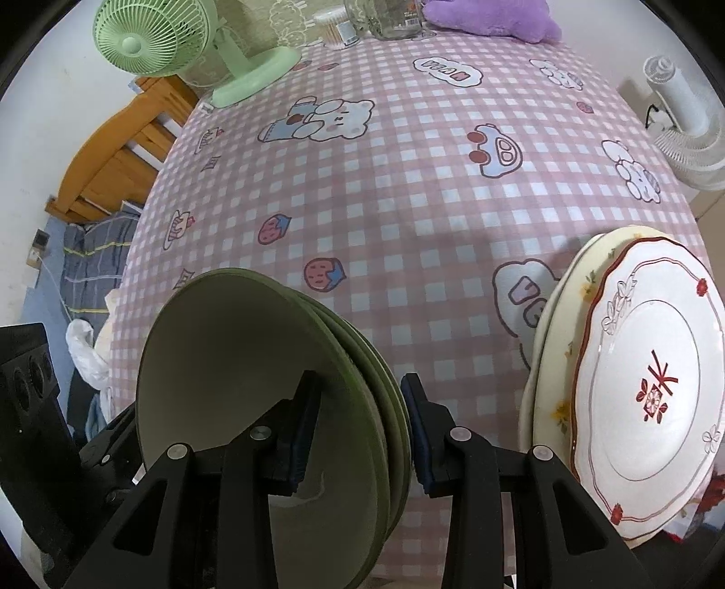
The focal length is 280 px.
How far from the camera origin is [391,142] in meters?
0.209

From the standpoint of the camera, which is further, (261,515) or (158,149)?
(158,149)

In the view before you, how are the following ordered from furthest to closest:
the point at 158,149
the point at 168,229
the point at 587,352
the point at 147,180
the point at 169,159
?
the point at 147,180 > the point at 158,149 > the point at 169,159 > the point at 168,229 > the point at 587,352

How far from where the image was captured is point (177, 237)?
0.257 metres

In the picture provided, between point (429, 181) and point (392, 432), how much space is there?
0.590 feet

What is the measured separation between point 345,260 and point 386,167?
3.41 inches

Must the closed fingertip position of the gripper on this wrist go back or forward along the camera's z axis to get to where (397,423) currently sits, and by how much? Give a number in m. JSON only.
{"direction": "back", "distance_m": 0.047}

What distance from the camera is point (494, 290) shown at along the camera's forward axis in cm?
16.0

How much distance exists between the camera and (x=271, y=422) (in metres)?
0.083

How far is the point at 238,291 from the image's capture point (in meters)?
0.098

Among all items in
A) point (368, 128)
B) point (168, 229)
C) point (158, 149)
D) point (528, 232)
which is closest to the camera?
point (528, 232)

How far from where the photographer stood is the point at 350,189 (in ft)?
0.676

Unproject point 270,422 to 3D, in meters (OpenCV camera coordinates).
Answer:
(-0.029, 0.036, 0.082)

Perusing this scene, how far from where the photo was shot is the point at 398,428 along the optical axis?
0.082 m

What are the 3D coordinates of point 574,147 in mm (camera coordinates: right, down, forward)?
(194, -148, 164)

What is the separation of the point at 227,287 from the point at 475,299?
0.451 ft

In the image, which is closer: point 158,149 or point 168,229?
point 168,229

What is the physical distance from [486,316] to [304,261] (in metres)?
0.132

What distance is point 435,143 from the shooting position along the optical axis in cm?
19.8

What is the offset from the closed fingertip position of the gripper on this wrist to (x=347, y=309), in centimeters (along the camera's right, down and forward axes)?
(-0.9, -3.7, 5.3)

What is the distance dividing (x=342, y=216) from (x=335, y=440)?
6.11 inches

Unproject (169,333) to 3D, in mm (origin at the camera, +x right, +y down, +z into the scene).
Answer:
(-87, 10, 105)

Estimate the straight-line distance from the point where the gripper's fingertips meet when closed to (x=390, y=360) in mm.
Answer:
42

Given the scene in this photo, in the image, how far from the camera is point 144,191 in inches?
26.27

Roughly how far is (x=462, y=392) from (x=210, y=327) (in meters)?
0.140

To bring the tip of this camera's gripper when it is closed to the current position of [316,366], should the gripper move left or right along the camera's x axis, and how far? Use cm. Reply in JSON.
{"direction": "left", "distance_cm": 2.0}
